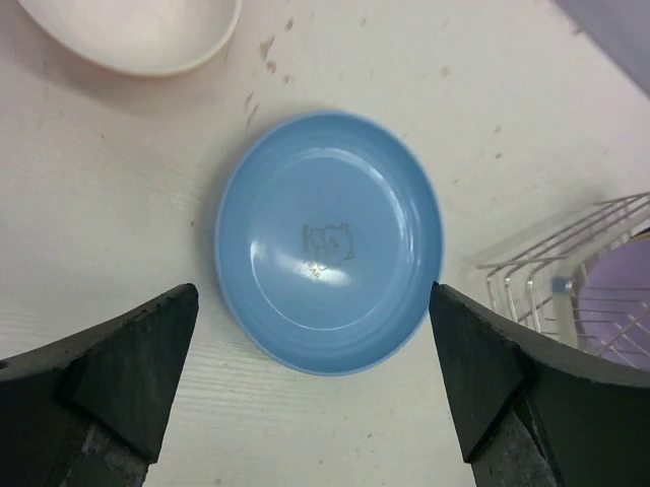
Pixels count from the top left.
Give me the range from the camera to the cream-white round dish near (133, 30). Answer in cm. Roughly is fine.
25 centimeters
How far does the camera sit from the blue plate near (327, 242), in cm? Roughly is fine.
32 centimeters
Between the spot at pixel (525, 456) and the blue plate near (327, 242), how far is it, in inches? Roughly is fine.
10 inches
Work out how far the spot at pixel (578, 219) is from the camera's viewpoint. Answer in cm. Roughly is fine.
50 centimeters
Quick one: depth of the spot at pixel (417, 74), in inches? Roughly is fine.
14 inches
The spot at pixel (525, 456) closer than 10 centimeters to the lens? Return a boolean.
true
